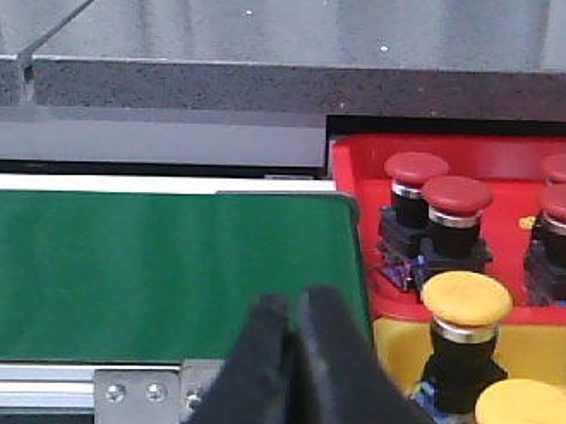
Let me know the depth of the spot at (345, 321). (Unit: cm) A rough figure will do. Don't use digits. ten centimetres
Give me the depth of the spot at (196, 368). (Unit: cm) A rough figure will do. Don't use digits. thirty-three centimetres
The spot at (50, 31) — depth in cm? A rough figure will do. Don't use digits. sixty-eight centimetres
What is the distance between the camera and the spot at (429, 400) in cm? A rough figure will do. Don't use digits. thirty-eight centimetres
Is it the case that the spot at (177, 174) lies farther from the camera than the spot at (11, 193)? yes
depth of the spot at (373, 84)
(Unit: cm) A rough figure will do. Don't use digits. sixty-one centimetres
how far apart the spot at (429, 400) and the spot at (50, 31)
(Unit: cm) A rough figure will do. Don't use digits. forty-five centimetres
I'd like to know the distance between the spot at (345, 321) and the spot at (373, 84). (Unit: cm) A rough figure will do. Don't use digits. fifty-two centimetres
